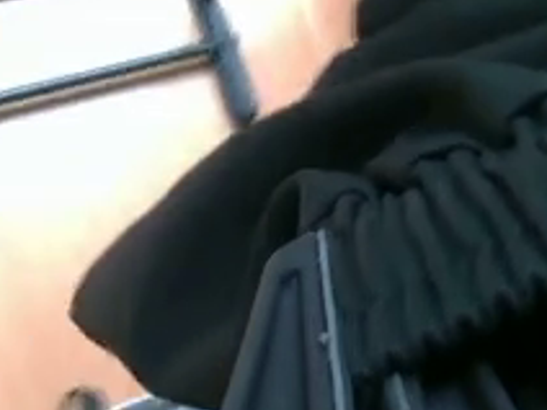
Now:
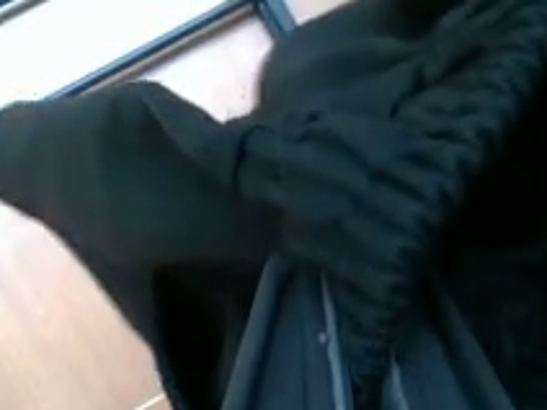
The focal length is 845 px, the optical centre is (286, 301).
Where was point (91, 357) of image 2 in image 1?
out of view
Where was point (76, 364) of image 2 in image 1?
out of view
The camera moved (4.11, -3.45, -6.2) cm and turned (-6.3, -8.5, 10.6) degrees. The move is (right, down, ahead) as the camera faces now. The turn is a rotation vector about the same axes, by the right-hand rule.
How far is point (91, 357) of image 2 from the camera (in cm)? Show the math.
In image 1: out of view, so can't triangulate
Depth by eye ≈ 117.9 cm
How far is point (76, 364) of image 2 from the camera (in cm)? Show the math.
In image 1: out of view, so can't triangulate
Depth by eye ≈ 117.4 cm
